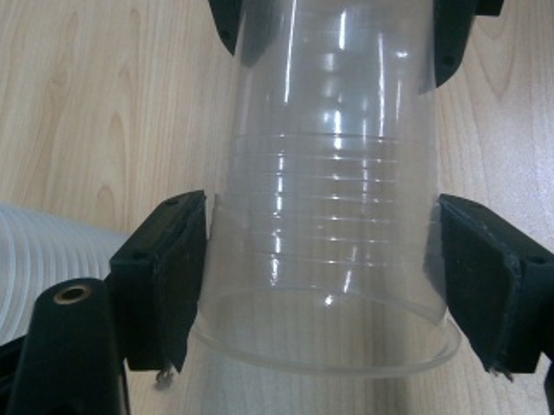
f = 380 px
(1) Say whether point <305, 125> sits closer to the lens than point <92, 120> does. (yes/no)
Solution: Yes
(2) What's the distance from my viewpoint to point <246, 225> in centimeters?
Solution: Approximately 8.2 centimeters.
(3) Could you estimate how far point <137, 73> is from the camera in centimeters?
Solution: Point <137, 73> sits about 25.3 centimeters away.
